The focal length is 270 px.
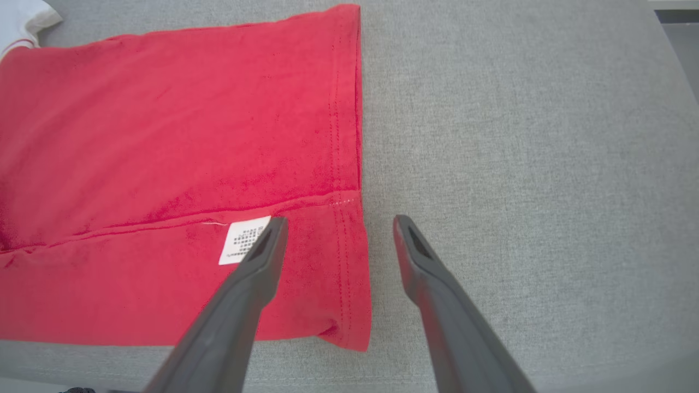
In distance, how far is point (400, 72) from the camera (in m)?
0.191

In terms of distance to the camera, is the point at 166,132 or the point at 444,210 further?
the point at 166,132

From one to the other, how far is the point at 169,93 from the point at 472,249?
0.810 feet

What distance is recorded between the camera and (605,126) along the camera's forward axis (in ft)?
0.586

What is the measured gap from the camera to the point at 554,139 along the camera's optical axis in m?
0.177

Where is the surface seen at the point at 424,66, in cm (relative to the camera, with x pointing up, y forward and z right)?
(10.7, 19.1, 5.2)

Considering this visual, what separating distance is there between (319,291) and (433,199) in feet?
0.307

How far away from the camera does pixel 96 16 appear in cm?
22.1

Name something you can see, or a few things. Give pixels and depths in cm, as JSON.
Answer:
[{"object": "white label", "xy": [243, 239], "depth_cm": 16.3}]

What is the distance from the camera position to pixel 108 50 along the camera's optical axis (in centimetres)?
19.5

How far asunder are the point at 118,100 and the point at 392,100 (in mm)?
203

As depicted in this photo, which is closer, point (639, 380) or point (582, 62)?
point (639, 380)

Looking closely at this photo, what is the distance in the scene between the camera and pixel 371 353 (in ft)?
0.543

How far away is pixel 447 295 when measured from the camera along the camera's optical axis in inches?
2.84

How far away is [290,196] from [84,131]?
0.170 m

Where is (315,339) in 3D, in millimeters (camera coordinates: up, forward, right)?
(-80, 169, -23)

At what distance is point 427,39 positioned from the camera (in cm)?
19.7
